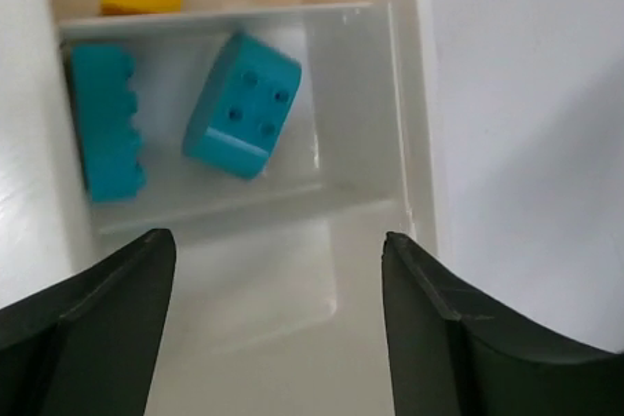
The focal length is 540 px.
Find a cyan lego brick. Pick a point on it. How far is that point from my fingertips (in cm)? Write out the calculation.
Where the fingertips would meet: at (268, 244), depth: about 14.9 cm
Cyan lego brick: at (252, 83), depth: about 23.3 cm
Forward = object depth - fingertip depth = 23.3 - 14.9 = 8.4 cm
Right of the fingertips: about -1.0 cm
Down from the fingertips: about -6.0 cm
Distance = sqrt(forward^2 + right^2 + down^2) = sqrt(8.4^2 + (-1.0)^2 + (-6.0)^2) = 10.4 cm
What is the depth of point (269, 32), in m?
0.27
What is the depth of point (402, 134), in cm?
23.0
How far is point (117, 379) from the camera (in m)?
0.11
